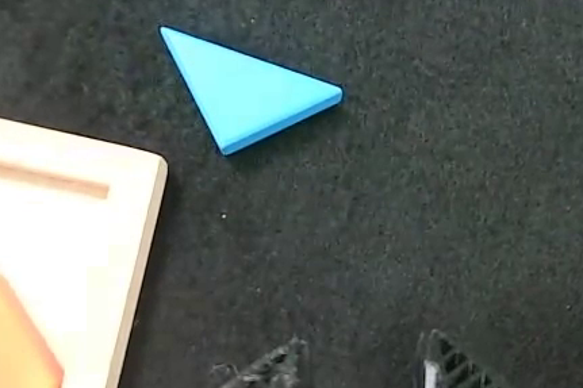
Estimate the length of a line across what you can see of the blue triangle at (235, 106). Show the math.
True span ~ 2.6 cm
Edge pixels: (220, 152), (253, 56)
Span in the image = sqrt((253 - 220)**2 + (152 - 56)**2) = 102 px
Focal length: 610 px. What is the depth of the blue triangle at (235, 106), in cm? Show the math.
Depth = focal length * true span / span in the image = 610 * 2.6 / 102 = 15.5 cm
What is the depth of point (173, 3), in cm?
16.3
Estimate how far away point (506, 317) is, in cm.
16.2
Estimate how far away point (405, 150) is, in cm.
16.5
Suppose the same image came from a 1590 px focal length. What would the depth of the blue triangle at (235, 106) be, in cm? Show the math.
Depth = focal length * true span / span in the image = 1590 * 2.6 / 102 = 40.5 cm
